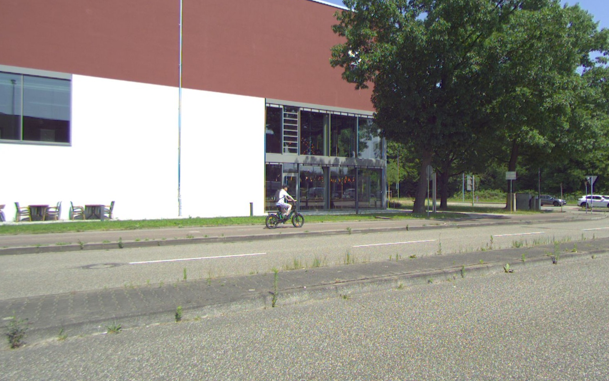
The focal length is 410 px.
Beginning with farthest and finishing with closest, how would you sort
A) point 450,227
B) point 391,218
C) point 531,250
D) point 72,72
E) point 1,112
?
1. point 1,112
2. point 72,72
3. point 391,218
4. point 450,227
5. point 531,250

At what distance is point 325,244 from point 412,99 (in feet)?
42.3

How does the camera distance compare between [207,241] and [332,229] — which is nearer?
[207,241]

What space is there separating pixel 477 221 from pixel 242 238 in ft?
39.7

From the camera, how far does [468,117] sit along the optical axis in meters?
22.2

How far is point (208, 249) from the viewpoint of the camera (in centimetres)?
1048

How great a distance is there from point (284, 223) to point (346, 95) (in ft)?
52.7

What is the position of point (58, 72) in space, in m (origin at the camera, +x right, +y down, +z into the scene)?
(-12.41, -5.77, 21.16)

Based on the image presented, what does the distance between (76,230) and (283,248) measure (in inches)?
297

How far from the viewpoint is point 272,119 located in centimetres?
3478

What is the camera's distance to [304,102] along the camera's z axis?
91.8 feet

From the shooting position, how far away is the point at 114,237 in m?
12.4

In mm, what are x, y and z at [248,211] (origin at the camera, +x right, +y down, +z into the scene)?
(-3065, 1082, 22742)

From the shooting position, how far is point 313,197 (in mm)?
31576

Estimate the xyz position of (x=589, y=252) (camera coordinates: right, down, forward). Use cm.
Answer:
(597, 126, 836)

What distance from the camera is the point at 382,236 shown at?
13228 millimetres

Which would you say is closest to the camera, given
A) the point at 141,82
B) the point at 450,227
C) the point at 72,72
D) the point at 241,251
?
the point at 241,251

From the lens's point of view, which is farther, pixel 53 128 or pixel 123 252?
pixel 53 128

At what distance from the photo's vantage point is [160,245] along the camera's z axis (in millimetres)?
11964

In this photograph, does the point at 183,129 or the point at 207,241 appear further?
the point at 183,129

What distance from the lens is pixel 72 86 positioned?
21.6 metres

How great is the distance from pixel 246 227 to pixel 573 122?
3068 centimetres

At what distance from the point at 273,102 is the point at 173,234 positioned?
51.0 feet
